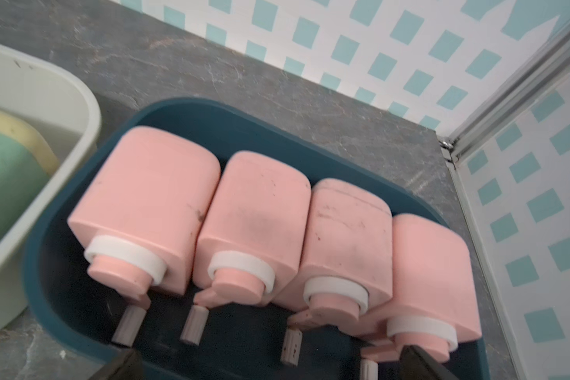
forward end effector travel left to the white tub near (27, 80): 0.129 m.
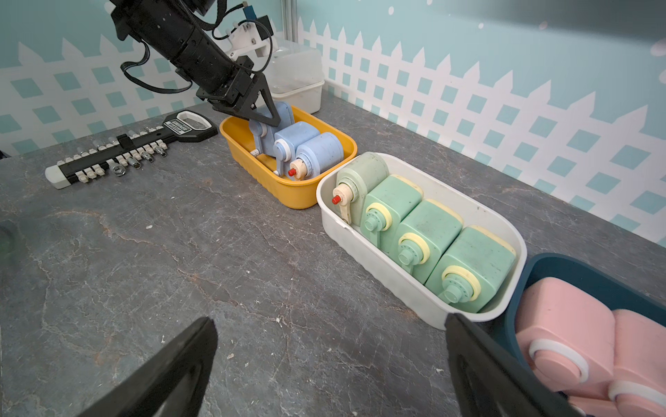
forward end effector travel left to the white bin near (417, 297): 0.117 m.
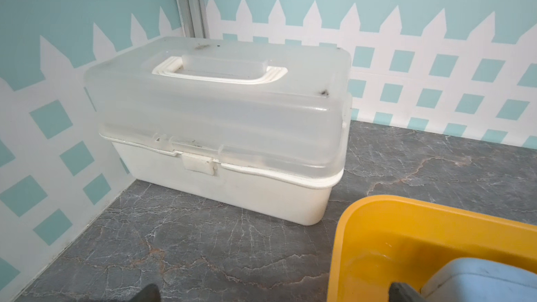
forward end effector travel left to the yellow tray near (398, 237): 0.093 m.
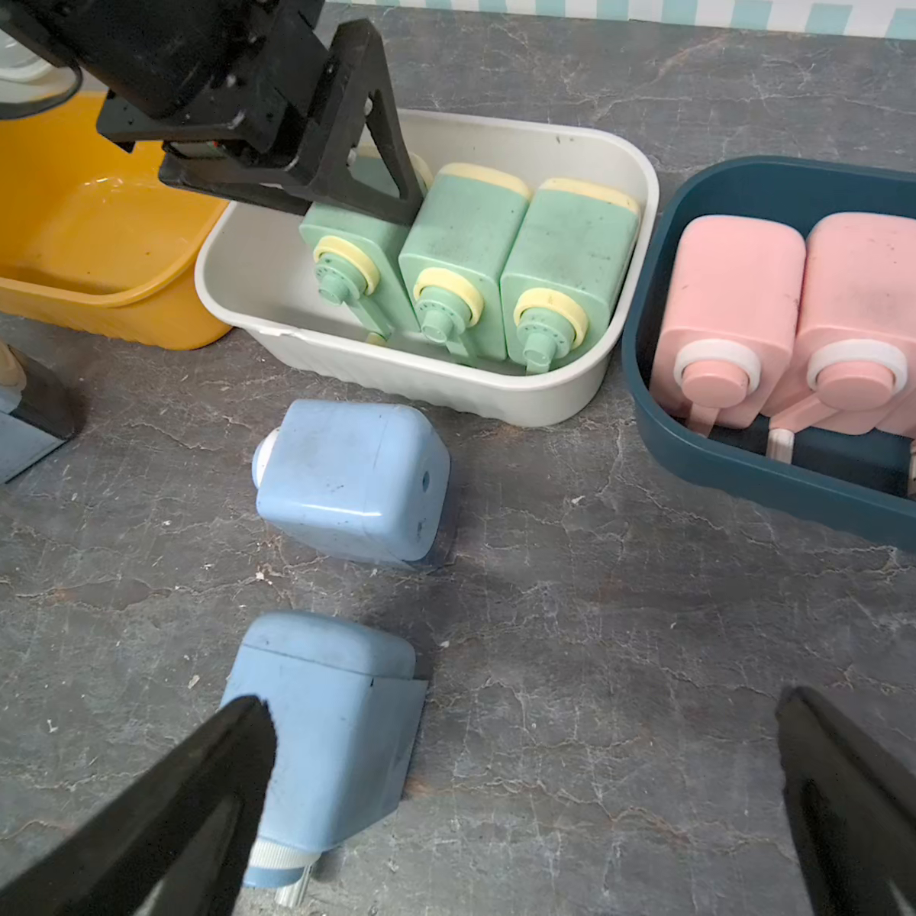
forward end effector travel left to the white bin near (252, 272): 0.275 m.
